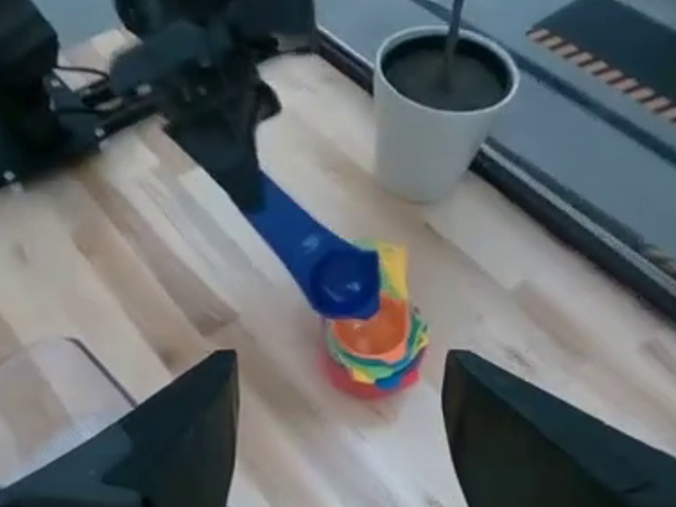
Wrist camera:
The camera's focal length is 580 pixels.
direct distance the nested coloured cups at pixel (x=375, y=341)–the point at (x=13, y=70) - 16.2 inches
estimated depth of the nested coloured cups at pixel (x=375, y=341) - 18.4 inches
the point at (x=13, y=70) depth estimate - 20.6 inches
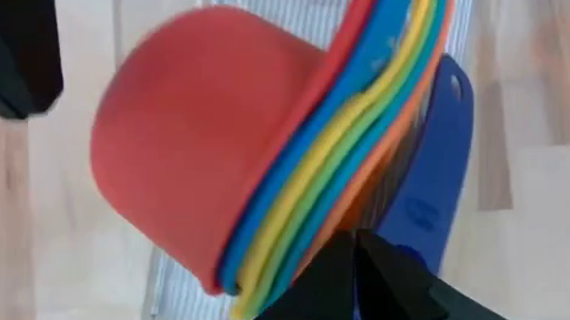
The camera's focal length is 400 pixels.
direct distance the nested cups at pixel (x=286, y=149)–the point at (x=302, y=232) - 0.8 inches
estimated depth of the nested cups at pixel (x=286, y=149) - 3.6 inches
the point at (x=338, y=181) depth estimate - 3.7 inches
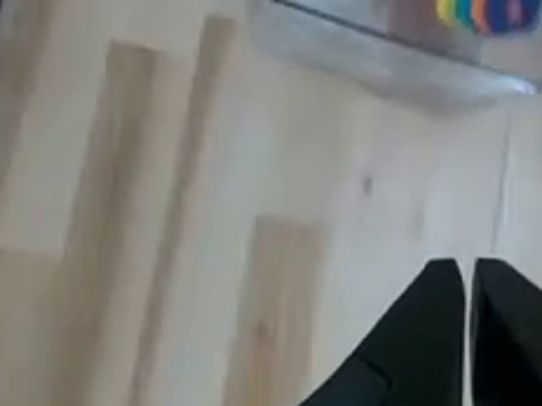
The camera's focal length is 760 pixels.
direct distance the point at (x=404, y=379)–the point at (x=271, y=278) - 12.5 inches
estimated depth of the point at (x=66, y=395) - 14.5 inches
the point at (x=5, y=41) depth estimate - 15.0 inches
